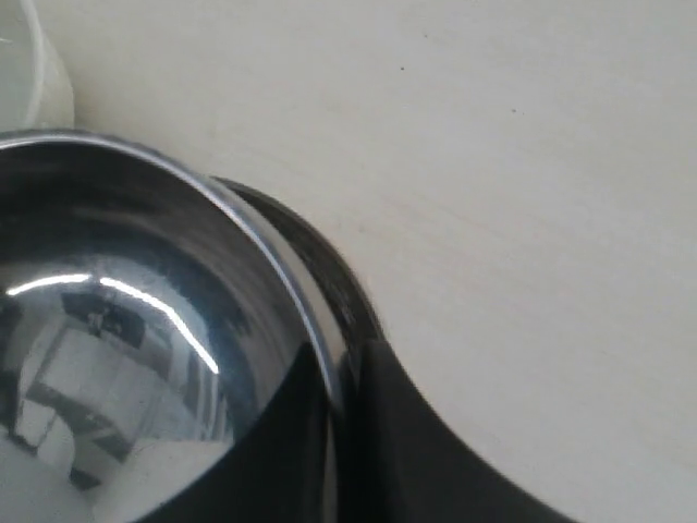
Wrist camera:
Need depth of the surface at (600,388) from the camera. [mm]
Approximately 195 mm.

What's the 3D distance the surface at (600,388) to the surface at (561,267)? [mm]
About 45 mm, straight-line.

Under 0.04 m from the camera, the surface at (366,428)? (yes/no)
No

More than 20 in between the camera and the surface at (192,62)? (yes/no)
No

